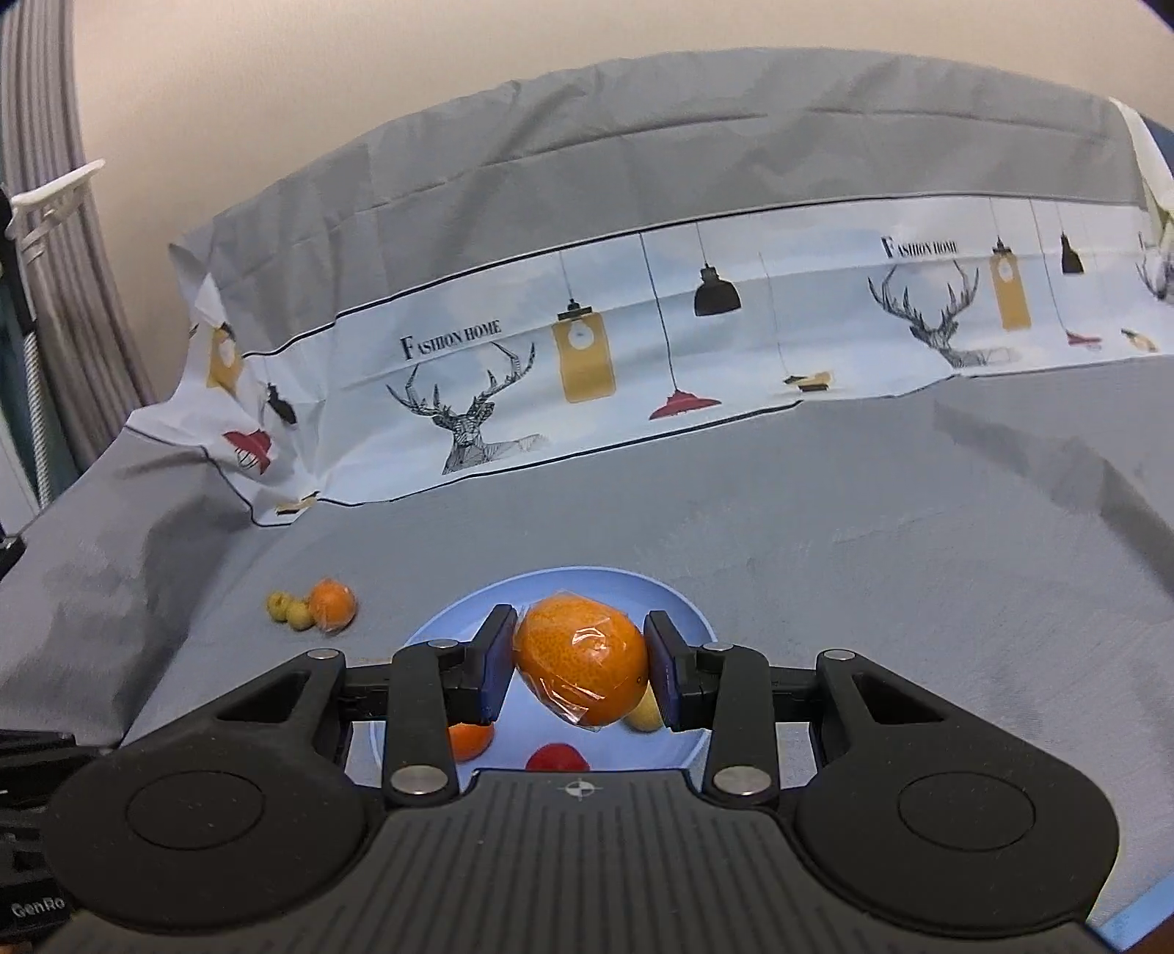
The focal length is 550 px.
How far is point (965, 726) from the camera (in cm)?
5.9
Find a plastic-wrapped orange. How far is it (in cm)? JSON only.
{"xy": [580, 658], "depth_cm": 12.1}
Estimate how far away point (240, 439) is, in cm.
55.7
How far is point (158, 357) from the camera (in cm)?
85.0
